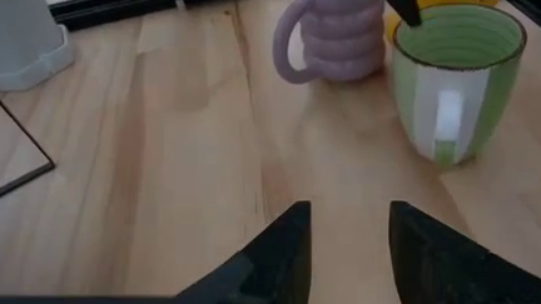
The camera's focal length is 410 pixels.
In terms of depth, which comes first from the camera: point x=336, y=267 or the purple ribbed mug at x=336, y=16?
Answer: point x=336, y=267
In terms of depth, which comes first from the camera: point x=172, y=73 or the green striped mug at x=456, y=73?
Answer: the green striped mug at x=456, y=73
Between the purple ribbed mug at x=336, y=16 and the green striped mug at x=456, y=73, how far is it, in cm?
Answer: 15.1 cm
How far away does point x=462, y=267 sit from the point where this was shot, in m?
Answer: 0.065 m
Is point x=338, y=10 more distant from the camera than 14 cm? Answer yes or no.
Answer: yes
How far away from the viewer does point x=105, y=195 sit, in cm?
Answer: 37.9 cm
